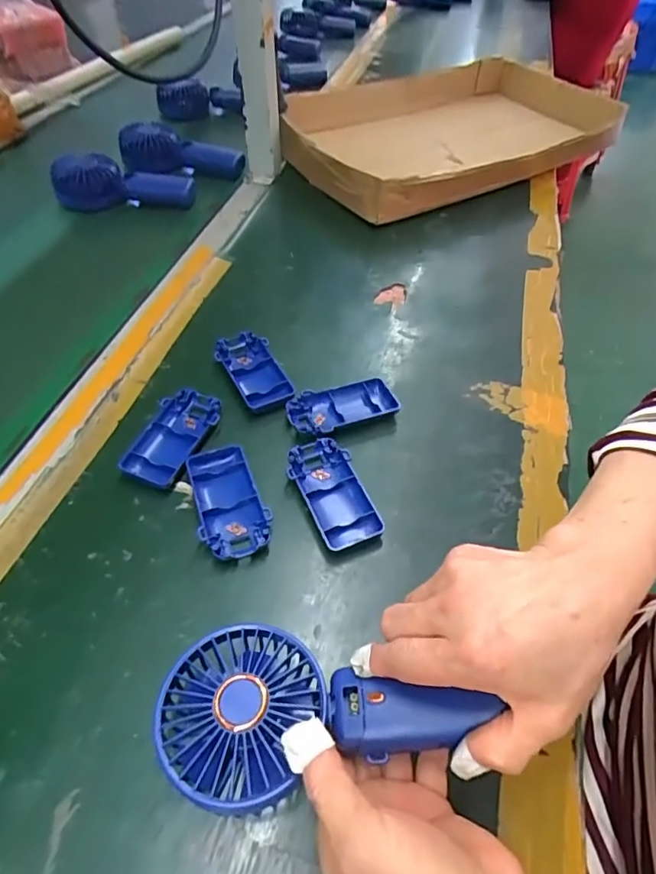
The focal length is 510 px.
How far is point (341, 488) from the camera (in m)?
0.383
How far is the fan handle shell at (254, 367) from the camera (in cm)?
46.4
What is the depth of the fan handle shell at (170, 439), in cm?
41.3
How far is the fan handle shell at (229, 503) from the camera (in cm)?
38.0
